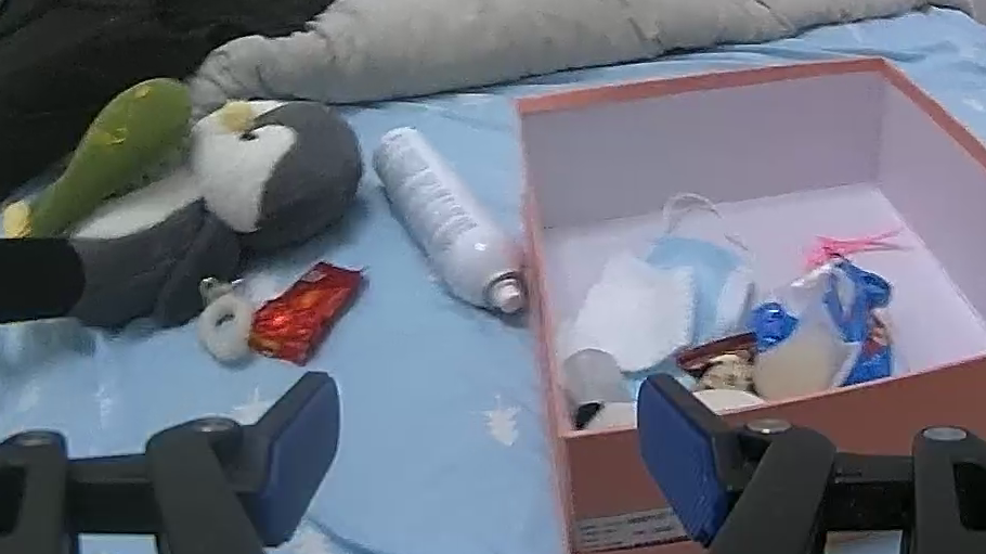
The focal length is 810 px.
Of the orange box at pixel <945, 406> and the grey penguin plush at pixel <248, 190>, the more remote from the camera is the grey penguin plush.
In the comparison between the blue face mask at pixel <703, 277> and the cream pouch at pixel <801, 358>, the closer to the camera is the cream pouch.
From the viewpoint of this photo, the white spray can at pixel <449, 217> is fifty-nine centimetres away.
The vector from the long green plush at pixel <86, 179> to the cream pouch at pixel <801, 358> has a length of fifty-one centimetres.
